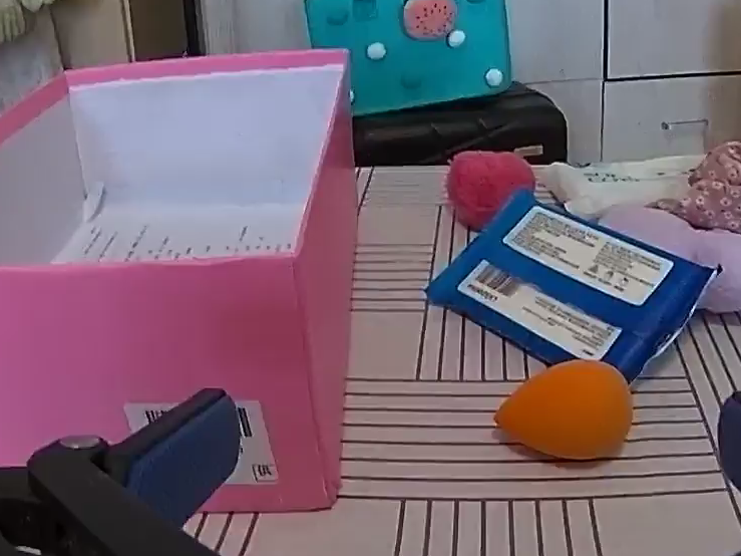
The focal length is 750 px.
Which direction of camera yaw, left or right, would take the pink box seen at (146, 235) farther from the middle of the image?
Right

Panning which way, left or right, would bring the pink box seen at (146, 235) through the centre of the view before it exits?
Left

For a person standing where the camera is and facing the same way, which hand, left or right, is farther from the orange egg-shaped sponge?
Left

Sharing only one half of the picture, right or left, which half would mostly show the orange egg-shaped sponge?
Right

